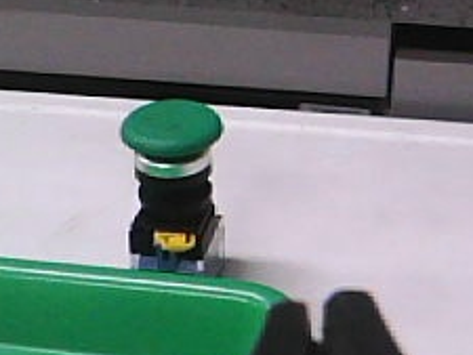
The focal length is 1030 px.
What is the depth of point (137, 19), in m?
0.56
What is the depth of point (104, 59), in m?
0.58
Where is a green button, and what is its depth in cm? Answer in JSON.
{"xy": [165, 129], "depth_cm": 38.7}
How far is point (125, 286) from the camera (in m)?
0.38
